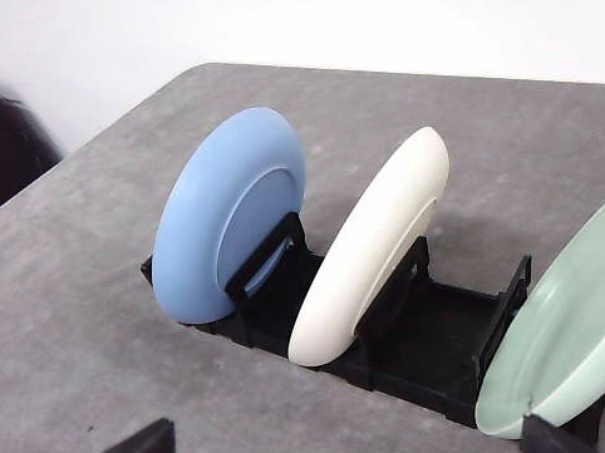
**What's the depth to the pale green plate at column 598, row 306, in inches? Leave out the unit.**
15.1

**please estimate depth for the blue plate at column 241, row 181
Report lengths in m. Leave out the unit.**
0.434

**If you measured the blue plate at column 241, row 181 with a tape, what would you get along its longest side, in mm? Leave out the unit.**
183

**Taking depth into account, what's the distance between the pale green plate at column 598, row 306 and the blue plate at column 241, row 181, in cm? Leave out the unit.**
27.2

